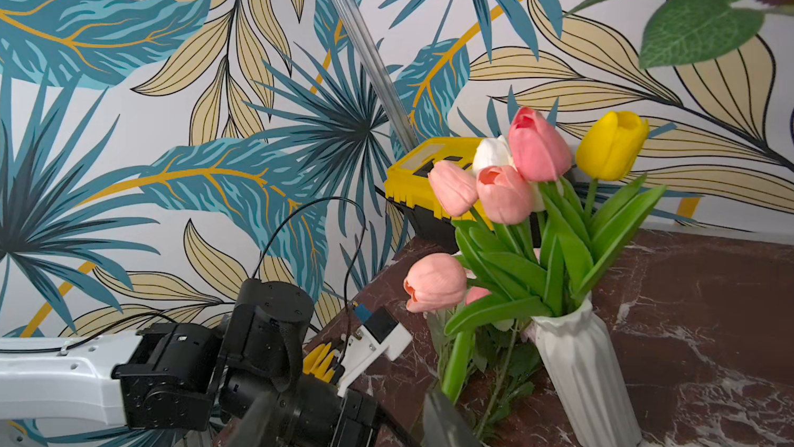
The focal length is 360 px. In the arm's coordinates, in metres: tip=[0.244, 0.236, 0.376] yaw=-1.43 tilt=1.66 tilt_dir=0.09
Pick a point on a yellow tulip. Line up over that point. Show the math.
Yellow tulip: pixel (615, 139)
Going straight down, the gripper lands: below the image
Error right in the image ~ 0.169 m
Error up in the image ~ 0.161 m
Image right, in the arm's axes = (cos(yaw), sin(yaw)) = (cos(-1.43), sin(-1.43)) = (0.140, -0.990)
Image up, in the arm's axes = (-sin(yaw), cos(yaw)) = (0.990, 0.140)
Move = error right * image right + error up * image up = 0.169 * (0.140, -0.990) + 0.161 * (0.990, 0.140) = (0.183, -0.145) m
New position = tip + move = (0.244, 0.236) + (0.183, -0.145) = (0.427, 0.091) m
Distance to move = sqrt(0.183**2 + (-0.145)**2) = 0.233 m
Lined up before moving (within 0.02 m)? 0.233 >= 0.02, so no
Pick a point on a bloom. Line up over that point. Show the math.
Bloom: pixel (506, 194)
Going straight down, the gripper lands: below the image
Error right in the image ~ 0.092 m
Error up in the image ~ 0.153 m
Image right, in the arm's axes = (cos(yaw), sin(yaw)) = (cos(-1.43), sin(-1.43)) = (0.140, -0.990)
Image up, in the arm's axes = (-sin(yaw), cos(yaw)) = (0.990, 0.140)
Move = error right * image right + error up * image up = 0.092 * (0.140, -0.990) + 0.153 * (0.990, 0.140) = (0.164, -0.070) m
New position = tip + move = (0.244, 0.236) + (0.164, -0.070) = (0.408, 0.166) m
Distance to move = sqrt(0.164**2 + (-0.070)**2) = 0.178 m
Lined up before moving (within 0.02 m)? 0.178 >= 0.02, so no
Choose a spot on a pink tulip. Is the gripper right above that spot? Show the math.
Pink tulip: pixel (541, 154)
Going straight down, the gripper lands: below the image
Error right in the image ~ 0.119 m
Error up in the image ~ 0.147 m
Image right, in the arm's axes = (cos(yaw), sin(yaw)) = (cos(-1.43), sin(-1.43)) = (0.140, -0.990)
Image up, in the arm's axes = (-sin(yaw), cos(yaw)) = (0.990, 0.140)
Move = error right * image right + error up * image up = 0.119 * (0.140, -0.990) + 0.147 * (0.990, 0.140) = (0.162, -0.097) m
New position = tip + move = (0.244, 0.236) + (0.162, -0.097) = (0.406, 0.139) m
Distance to move = sqrt(0.162**2 + (-0.097)**2) = 0.189 m
Lined up (within 0.02 m)? 0.189 >= 0.02, so no
